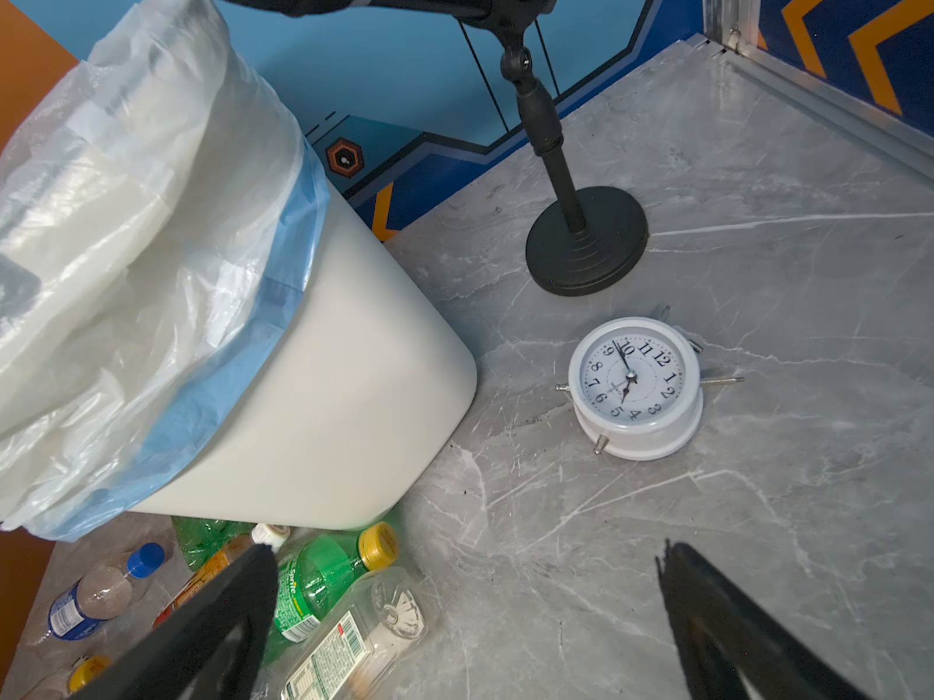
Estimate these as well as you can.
Which direction, right or left from the camera's perspective, does the white alarm clock at column 634, row 363 travel if someone pushes it directly toward the yellow cap at column 377, row 543?
left
Suppose the white alarm clock at column 634, row 363 got nudged directly away from the yellow cap at column 377, row 543. Would it move to the right or left in the image?
right
A curtain is raised over the photo from its bottom edge. Which of the white alarm clock at column 634, row 363 or the green bottle at column 319, row 570 gets covered first?
the green bottle
If each half of the frame held a separate inventory, which half's inventory, left or right, would contain the green bottle at column 319, row 570?
left
